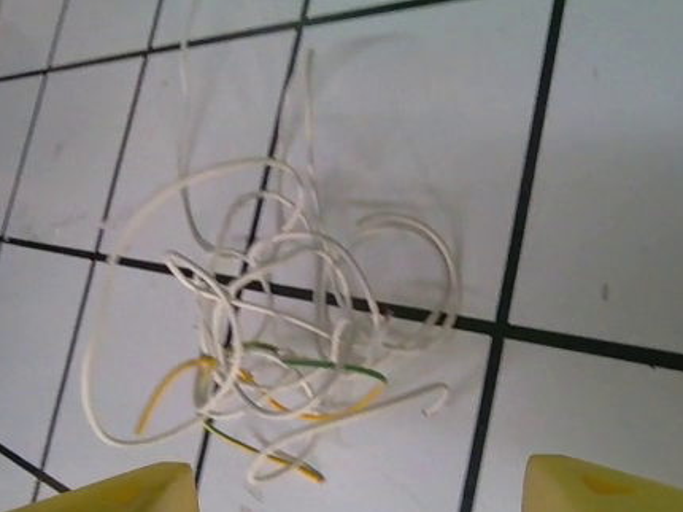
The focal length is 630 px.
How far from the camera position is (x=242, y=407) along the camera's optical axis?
0.210 metres

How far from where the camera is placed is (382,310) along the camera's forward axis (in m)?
0.188

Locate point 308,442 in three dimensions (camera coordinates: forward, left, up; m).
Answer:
(0.191, 0.010, -0.057)

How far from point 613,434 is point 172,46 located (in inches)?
9.60

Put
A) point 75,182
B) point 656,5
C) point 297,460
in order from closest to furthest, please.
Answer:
point 656,5 < point 297,460 < point 75,182

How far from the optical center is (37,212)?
0.332 m

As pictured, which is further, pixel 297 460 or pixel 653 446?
pixel 297 460

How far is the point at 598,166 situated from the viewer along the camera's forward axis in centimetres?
15.8

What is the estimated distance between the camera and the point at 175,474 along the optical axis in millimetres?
85

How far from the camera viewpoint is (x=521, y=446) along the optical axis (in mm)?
154

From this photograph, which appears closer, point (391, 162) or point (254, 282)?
point (391, 162)

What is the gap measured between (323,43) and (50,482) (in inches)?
8.56

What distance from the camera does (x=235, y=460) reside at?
20.9cm

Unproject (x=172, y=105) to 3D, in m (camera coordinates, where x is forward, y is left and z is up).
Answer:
(0.277, 0.075, 0.066)

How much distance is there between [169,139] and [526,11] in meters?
0.159

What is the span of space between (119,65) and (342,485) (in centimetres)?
23.4

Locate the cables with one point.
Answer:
(278, 334)

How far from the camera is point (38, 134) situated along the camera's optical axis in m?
0.350
